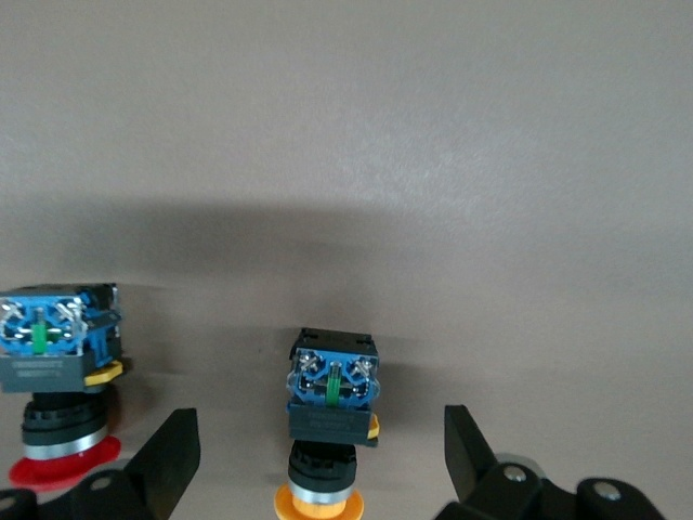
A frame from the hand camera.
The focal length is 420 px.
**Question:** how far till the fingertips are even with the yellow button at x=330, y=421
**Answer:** 9 millimetres

